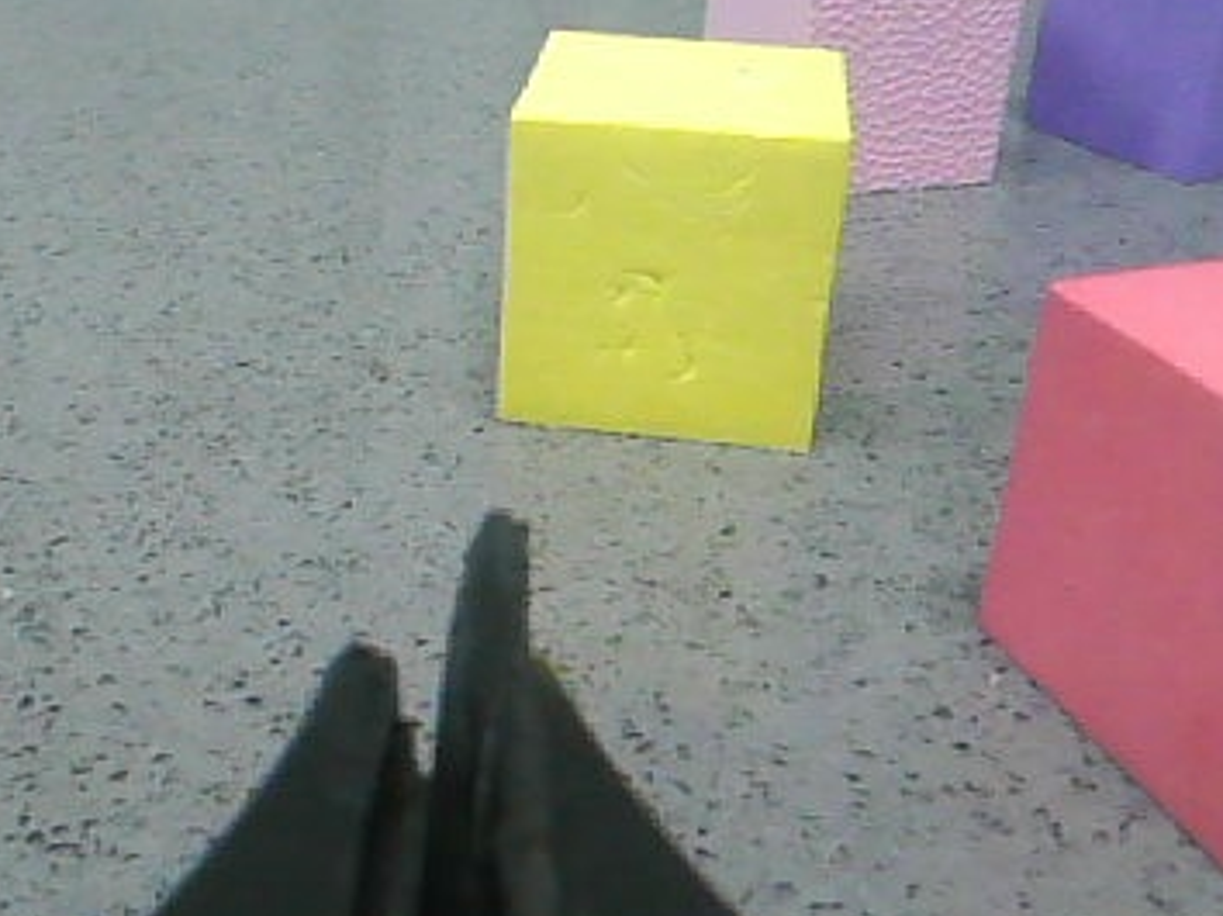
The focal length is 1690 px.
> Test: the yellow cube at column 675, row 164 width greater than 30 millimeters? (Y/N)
Y
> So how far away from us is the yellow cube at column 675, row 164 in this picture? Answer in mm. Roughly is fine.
298 millimeters
